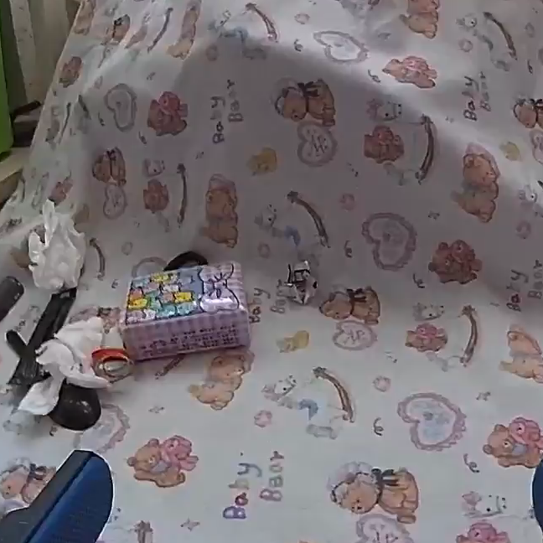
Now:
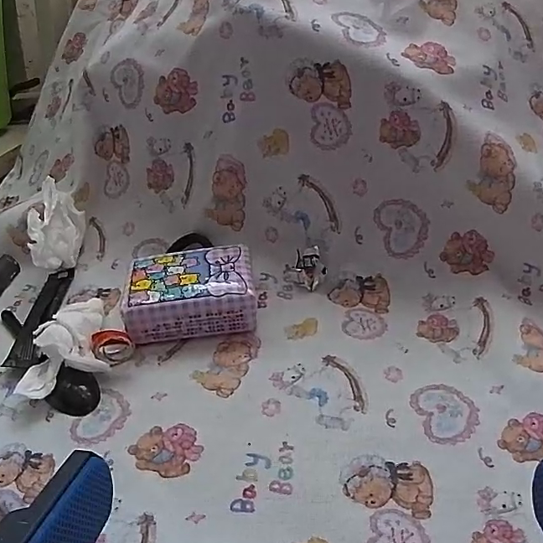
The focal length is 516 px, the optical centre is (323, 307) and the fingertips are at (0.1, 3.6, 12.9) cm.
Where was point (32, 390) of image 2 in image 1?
[36, 406]
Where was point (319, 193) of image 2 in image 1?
[308, 209]
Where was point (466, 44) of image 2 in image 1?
[448, 56]
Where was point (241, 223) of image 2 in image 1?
[235, 240]
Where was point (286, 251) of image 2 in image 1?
[278, 267]
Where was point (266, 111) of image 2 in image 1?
[254, 130]
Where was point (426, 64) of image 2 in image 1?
[407, 78]
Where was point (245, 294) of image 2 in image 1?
[237, 310]
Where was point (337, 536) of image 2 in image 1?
[324, 540]
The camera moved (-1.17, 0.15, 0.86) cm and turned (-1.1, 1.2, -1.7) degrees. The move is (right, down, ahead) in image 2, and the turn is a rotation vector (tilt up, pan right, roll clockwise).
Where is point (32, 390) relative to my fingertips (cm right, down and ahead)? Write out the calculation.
Match in image 1: (36, 406)
Lens distortion: too large to triangulate
Depth by eye ≈ 22.4 cm
Right of the camera ≈ -14.4 cm
Down from the camera ≈ 4.2 cm
Offset = (right, down, depth) − fingertips = (-14.4, 4.2, 22.4) − (0.1, 3.6, 12.9) = (-14.5, 0.6, 9.5) cm
Would the fingertips close on that exact spot? no
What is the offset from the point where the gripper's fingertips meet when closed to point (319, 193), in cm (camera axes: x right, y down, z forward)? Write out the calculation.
Match in image 1: (308, 209)
Lens distortion: small
With the camera's turn undone = (308, 209) rotated by (1.1, -1.2, 1.7) degrees = (300, 198)
Parallax in x = 300 − 319 = -19 px
Pixels from centre = 300 − 323 = -23 px
Depth = (focal length × move right − pixels from centre × move ahead) / parallax = (516 × (-1.17) − (-23) × 0.86) / (-19) = (-603.72 − (-19.78)) / (-19) = -583.94 / (-19) = 30.7 cm
Right of the camera = (x − centre x) × depth / focal length = (319 − 323) × 30.7 / 516 = -0.2 cm
Down from the camera = (y − centre y) × depth / focal length = (193 − 307) × 30.7 / 516 = -6.8 cm
Offset = (right, down, depth) − fingertips = (-0.2, -6.8, 30.7) − (0.1, 3.6, 12.9) = (-0.3, -10.4, 17.8) cm
Would the fingertips close on that exact spot? no
